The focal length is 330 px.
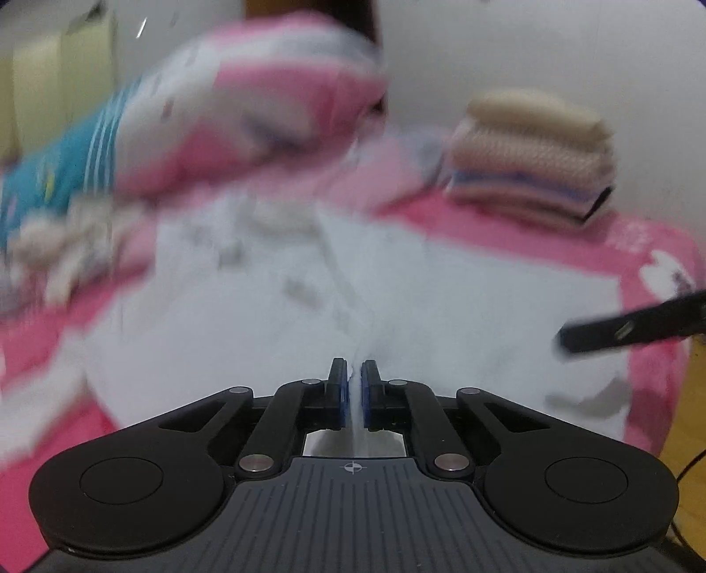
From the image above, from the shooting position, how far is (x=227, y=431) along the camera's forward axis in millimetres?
74

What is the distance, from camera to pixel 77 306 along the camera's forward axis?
1.291 ft

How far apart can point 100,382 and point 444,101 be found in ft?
6.23

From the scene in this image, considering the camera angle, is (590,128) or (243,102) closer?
(590,128)

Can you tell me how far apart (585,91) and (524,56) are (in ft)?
1.09

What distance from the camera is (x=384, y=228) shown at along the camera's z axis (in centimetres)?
47.1

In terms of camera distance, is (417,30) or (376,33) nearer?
(417,30)

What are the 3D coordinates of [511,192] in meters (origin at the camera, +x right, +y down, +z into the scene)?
(0.274, -0.169, 0.509)

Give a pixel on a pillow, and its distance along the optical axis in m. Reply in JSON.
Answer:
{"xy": [265, 102], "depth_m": 0.548}

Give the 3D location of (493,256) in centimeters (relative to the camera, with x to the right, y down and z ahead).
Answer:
(17.5, -4.3, 38.6)

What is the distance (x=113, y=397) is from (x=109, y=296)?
25.6cm

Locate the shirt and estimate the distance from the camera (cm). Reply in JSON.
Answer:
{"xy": [441, 309], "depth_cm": 30.7}

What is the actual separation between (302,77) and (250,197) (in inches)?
11.03

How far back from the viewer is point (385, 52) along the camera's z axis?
1733mm

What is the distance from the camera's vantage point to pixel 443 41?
136.1 cm

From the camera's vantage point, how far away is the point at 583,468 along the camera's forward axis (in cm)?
5.0

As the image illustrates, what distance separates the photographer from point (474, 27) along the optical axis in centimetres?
117.5

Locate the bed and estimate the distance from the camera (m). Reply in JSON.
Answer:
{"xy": [636, 247], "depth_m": 0.390}

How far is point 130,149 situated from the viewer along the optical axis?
19.66 inches
